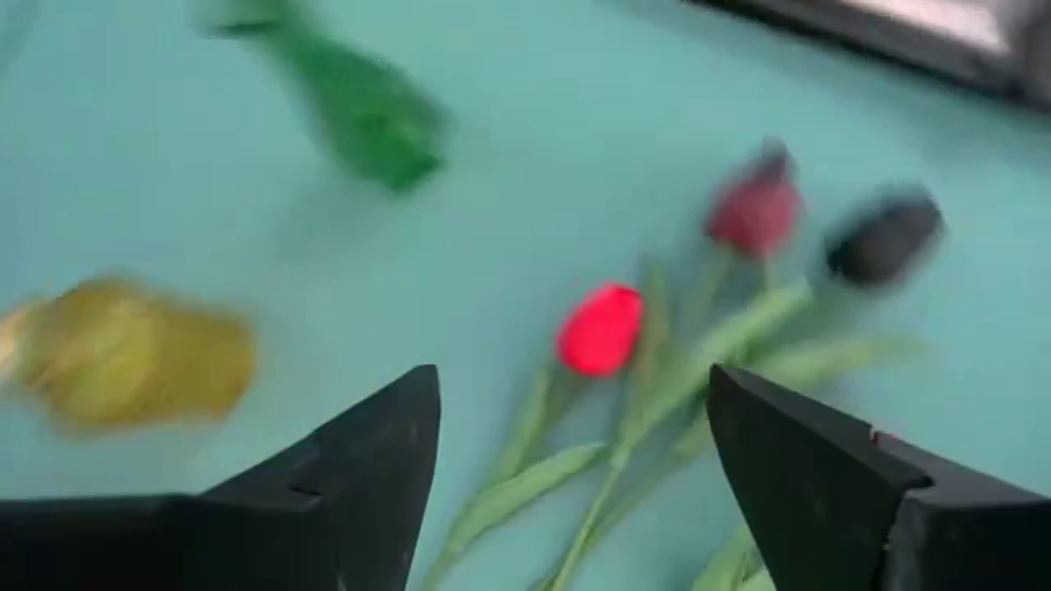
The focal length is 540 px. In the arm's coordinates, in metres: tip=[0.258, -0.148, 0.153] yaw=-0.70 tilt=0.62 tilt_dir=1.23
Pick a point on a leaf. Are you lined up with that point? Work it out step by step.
Leaf: at (549, 473)
Spot straight below the gripper: (635, 402)
Gap right in the image ≈ -0.042 m
Gap up in the image ≈ -0.034 m
Image right, in the arm's axes = (cos(yaw), sin(yaw)) = (cos(-0.70), sin(-0.70)) = (0.765, -0.644)
Image up, in the arm's axes = (-sin(yaw), cos(yaw)) = (0.644, 0.765)
Move = gap right · image right + gap up · image up = -0.042 · (0.765, -0.644) + (-0.034) · (0.644, 0.765) = (-0.054, 0.001) m
Target = tip + move = (0.258, -0.148) + (-0.054, 0.001) = (0.204, -0.147) m
Length of the move = √((-0.054)² + 0.001²) = 0.054 m
Lined up (within 0.02 m)? 0.054 ≥ 0.02, so no
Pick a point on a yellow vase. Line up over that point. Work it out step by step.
Yellow vase: at (133, 358)
Spot straight below the gripper: (635, 402)
Gap right in the image ≈ -0.213 m
Gap up in the image ≈ 0.017 m
Image right, in the arm's axes = (cos(yaw), sin(yaw)) = (cos(-0.70), sin(-0.70)) = (0.765, -0.644)
Image up, in the arm's axes = (-sin(yaw), cos(yaw)) = (0.644, 0.765)
Move = gap right · image right + gap up · image up = -0.213 · (0.765, -0.644) + 0.017 · (0.644, 0.765) = (-0.152, 0.150) m
Target = tip + move = (0.258, -0.148) + (-0.152, 0.150) = (0.106, 0.002) m
Length of the move = √((-0.152)² + 0.150²) = 0.214 m
Already lined up (within 0.02 m)? 0.214 ≥ 0.02, so no
